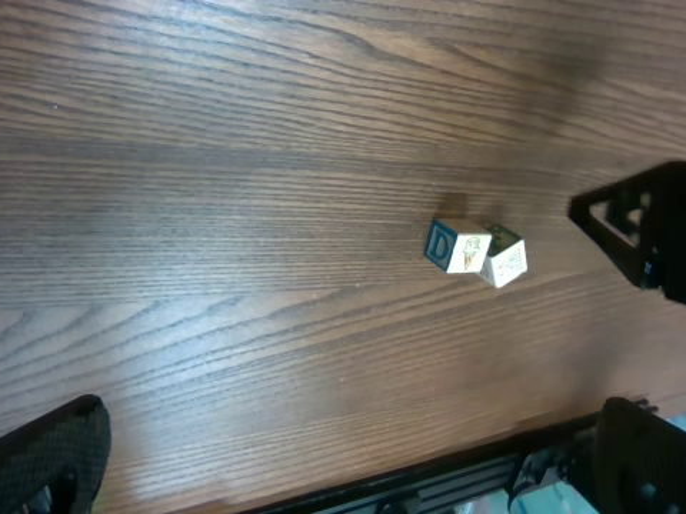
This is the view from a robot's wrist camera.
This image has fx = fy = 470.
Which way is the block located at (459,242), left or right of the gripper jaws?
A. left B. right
B

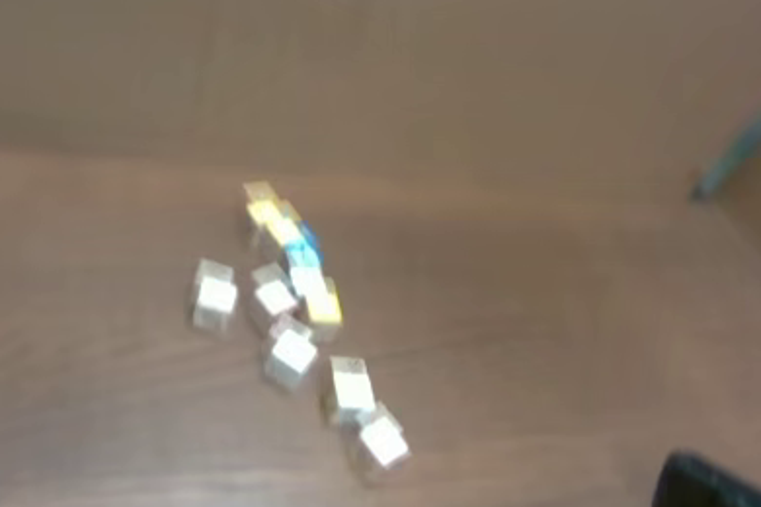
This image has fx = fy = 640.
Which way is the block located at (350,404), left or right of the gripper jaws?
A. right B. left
A

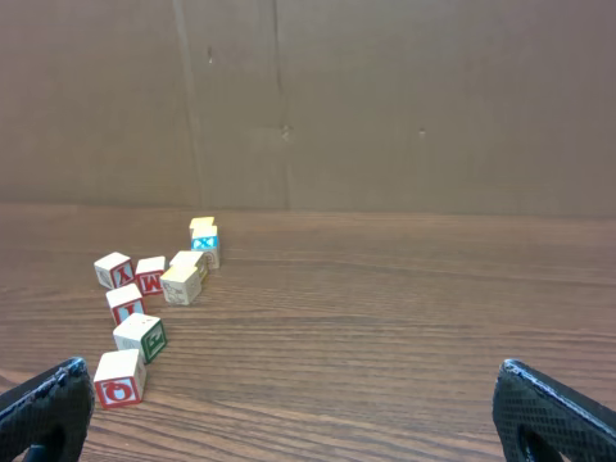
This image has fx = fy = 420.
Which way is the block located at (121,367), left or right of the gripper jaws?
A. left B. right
A

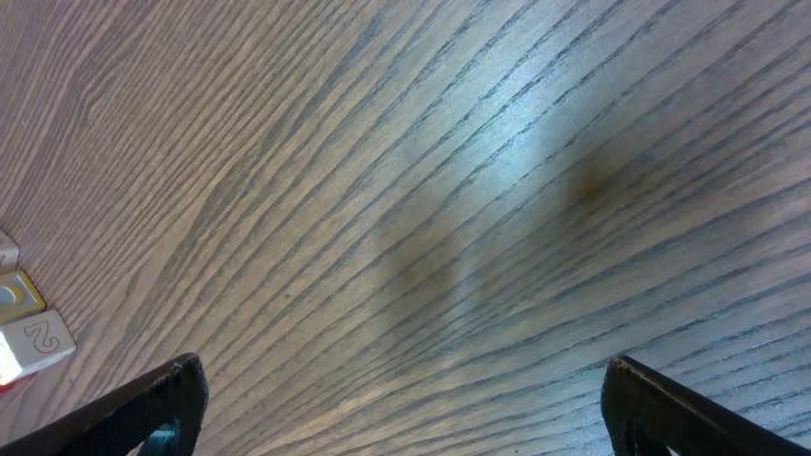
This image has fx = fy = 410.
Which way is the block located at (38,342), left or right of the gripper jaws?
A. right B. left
B

